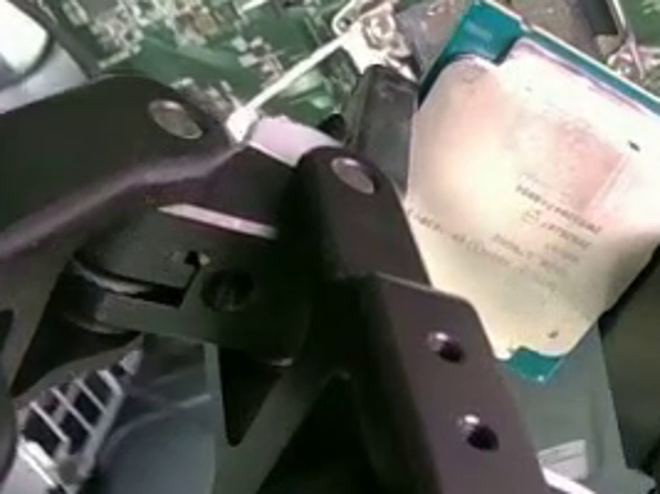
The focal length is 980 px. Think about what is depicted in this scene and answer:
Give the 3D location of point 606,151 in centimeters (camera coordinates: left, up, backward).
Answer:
(-4.1, 1.4, -14.1)

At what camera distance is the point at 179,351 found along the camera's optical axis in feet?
1.497

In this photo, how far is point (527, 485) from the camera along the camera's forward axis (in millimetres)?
78

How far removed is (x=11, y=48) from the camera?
0.385m

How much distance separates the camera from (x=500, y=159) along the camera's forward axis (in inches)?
5.68

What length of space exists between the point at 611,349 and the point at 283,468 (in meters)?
0.077

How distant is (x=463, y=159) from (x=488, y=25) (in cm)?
2.0

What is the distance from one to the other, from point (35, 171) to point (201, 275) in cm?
2.2

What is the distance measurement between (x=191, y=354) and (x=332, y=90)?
0.159 metres

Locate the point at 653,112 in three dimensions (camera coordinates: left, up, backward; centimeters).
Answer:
(-4.8, 2.0, -14.0)

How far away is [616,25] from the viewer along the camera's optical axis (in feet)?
1.068

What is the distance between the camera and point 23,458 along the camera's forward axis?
364 mm

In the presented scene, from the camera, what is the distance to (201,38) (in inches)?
14.02

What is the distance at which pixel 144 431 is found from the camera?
1.437 feet

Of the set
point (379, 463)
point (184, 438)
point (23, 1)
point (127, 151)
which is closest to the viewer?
point (379, 463)

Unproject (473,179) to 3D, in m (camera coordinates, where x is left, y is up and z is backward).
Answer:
(-0.022, 0.010, -0.146)

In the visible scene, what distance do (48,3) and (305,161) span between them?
26.9cm

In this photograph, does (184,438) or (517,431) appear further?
(184,438)

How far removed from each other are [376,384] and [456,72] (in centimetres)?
6.7

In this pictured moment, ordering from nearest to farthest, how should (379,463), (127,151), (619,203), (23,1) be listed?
(379,463), (127,151), (619,203), (23,1)

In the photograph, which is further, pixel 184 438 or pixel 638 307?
pixel 184 438

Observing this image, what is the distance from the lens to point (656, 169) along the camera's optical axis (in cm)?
14.2

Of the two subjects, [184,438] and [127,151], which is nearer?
[127,151]
